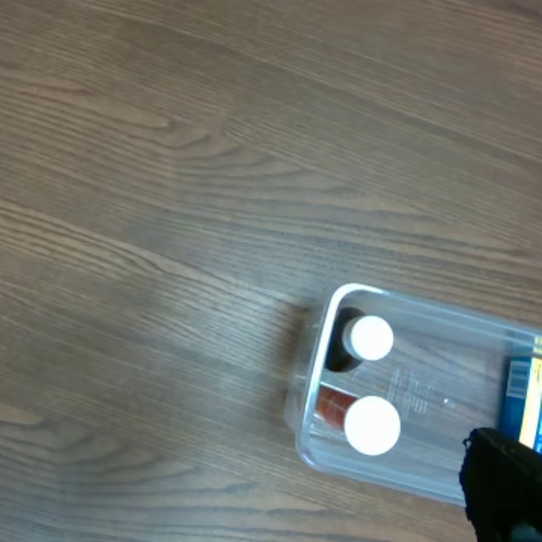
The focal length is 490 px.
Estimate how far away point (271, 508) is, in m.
0.413
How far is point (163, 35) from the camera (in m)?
0.462
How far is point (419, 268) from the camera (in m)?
0.458
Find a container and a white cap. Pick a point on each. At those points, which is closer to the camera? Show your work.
Container: pixel (438, 377), depth ~ 44.5 cm
White cap: pixel (371, 423), depth ~ 29.2 cm
Depths: 29.2 < 44.5
Answer: white cap
